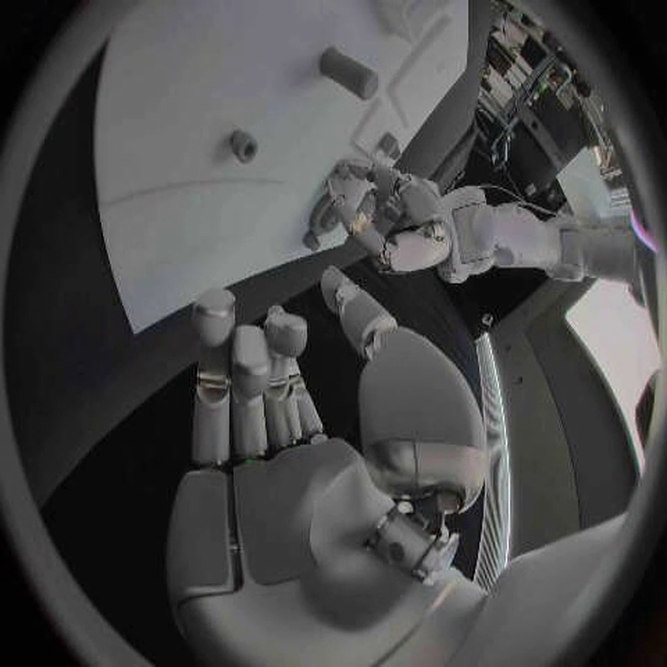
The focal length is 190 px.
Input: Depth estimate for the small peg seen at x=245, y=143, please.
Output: Roughly 7.4 centimetres.
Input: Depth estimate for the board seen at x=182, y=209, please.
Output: Roughly 8.7 centimetres.
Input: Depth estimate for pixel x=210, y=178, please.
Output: Roughly 8.8 centimetres.
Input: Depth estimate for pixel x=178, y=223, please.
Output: Roughly 9.1 centimetres.
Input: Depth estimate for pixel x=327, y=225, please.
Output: Roughly 22.7 centimetres.
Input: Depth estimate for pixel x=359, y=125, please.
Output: Roughly 13.7 centimetres.
